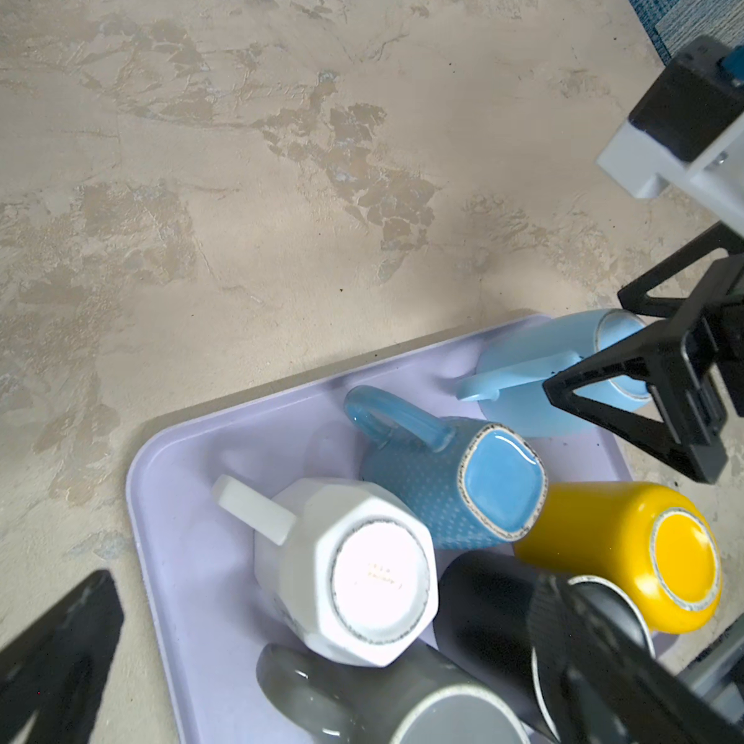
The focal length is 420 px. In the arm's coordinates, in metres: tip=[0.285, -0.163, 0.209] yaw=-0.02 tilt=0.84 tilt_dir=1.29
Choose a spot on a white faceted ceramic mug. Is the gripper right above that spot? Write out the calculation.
White faceted ceramic mug: pixel (342, 544)
Where the gripper would land: (252, 546)
Error right in the image ≈ 0.026 m
Error up in the image ≈ 0.006 m
Image right, in the arm's axes = (cos(yaw), sin(yaw)) = (cos(-0.02), sin(-0.02)) = (1.000, -0.020)
Image up, in the arm's axes = (-sin(yaw), cos(yaw)) = (0.020, 1.000)
Move = error right * image right + error up * image up = 0.026 * (1.000, -0.020) + 0.006 * (0.020, 1.000) = (0.026, 0.005) m
New position = tip + move = (0.285, -0.163) + (0.026, 0.005) = (0.311, -0.158) m
Distance to move = sqrt(0.026^2 + 0.005^2) = 0.026 m
Lined up (within 0.02 m)? 0.026 >= 0.02, so no
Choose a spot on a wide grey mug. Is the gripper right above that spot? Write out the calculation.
Wide grey mug: pixel (416, 701)
Where the gripper would land: (252, 546)
Error right in the image ≈ 0.056 m
Error up in the image ≈ -0.049 m
Image right, in the arm's axes = (cos(yaw), sin(yaw)) = (cos(-0.02), sin(-0.02)) = (1.000, -0.020)
Image up, in the arm's axes = (-sin(yaw), cos(yaw)) = (0.020, 1.000)
Move = error right * image right + error up * image up = 0.056 * (1.000, -0.020) + (-0.049) * (0.020, 1.000) = (0.055, -0.050) m
New position = tip + move = (0.285, -0.163) + (0.055, -0.050) = (0.340, -0.213) m
Distance to move = sqrt(0.055^2 + (-0.050)^2) = 0.074 m
Lined up (within 0.02 m)? 0.074 >= 0.02, so no
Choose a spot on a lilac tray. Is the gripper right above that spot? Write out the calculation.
Lilac tray: pixel (280, 438)
Where the gripper would land: (252, 546)
Error right in the image ≈ 0.016 m
Error up in the image ≈ 0.064 m
Image right, in the arm's axes = (cos(yaw), sin(yaw)) = (cos(-0.02), sin(-0.02)) = (1.000, -0.020)
Image up, in the arm's axes = (-sin(yaw), cos(yaw)) = (0.020, 1.000)
Move = error right * image right + error up * image up = 0.016 * (1.000, -0.020) + 0.064 * (0.020, 1.000) = (0.017, 0.064) m
New position = tip + move = (0.285, -0.163) + (0.017, 0.064) = (0.302, -0.099) m
Distance to move = sqrt(0.017^2 + 0.064^2) = 0.066 m
Lined up (within 0.02 m)? 0.066 >= 0.02, so no
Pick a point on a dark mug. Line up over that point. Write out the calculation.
Dark mug: pixel (487, 582)
Where the gripper would land: (252, 546)
Error right in the image ≈ 0.139 m
Error up in the image ≈ -0.021 m
Image right, in the arm's axes = (cos(yaw), sin(yaw)) = (cos(-0.02), sin(-0.02)) = (1.000, -0.020)
Image up, in the arm's axes = (-sin(yaw), cos(yaw)) = (0.020, 1.000)
Move = error right * image right + error up * image up = 0.139 * (1.000, -0.020) + (-0.021) * (0.020, 1.000) = (0.139, -0.024) m
New position = tip + move = (0.285, -0.163) + (0.139, -0.024) = (0.424, -0.187) m
Distance to move = sqrt(0.139^2 + (-0.024)^2) = 0.141 m
Lined up before the move (within 0.02 m)? 0.141 >= 0.02, so no
